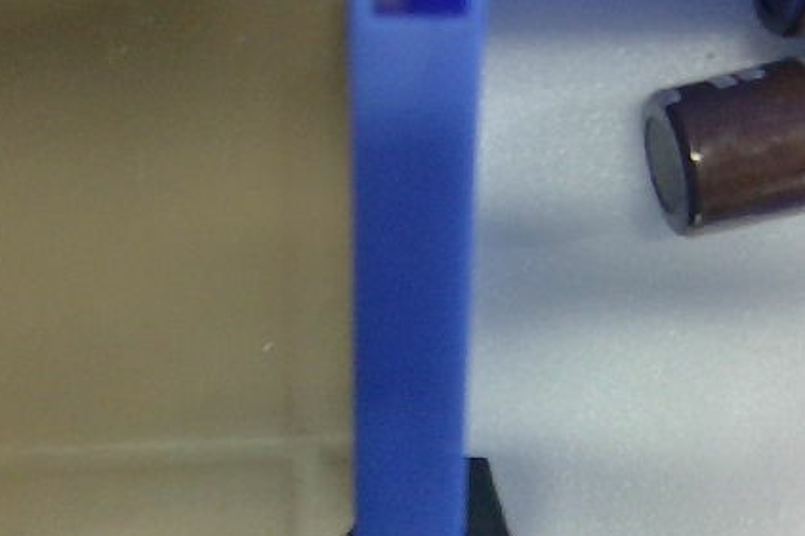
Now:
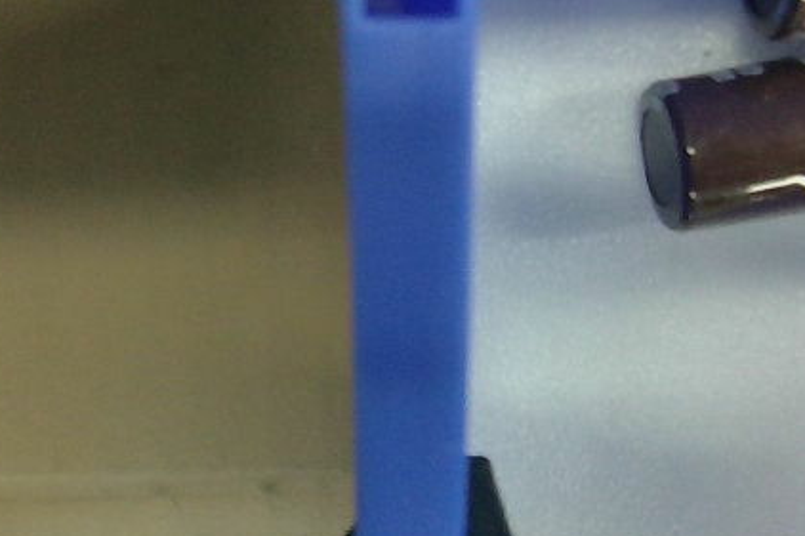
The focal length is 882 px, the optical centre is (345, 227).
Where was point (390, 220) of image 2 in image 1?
moved
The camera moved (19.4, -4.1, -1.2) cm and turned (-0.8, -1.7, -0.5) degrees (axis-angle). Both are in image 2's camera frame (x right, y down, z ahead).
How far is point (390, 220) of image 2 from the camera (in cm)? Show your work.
Match in image 1: it moved, so can't triangulate
Estimated depth ~ 8.2 cm
